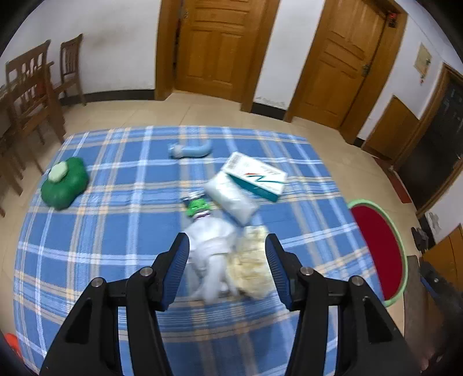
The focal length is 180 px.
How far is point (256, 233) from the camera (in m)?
0.171
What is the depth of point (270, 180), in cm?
24.4
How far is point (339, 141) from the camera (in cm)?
172.0
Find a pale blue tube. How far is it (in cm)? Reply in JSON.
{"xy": [177, 151], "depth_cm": 25.7}
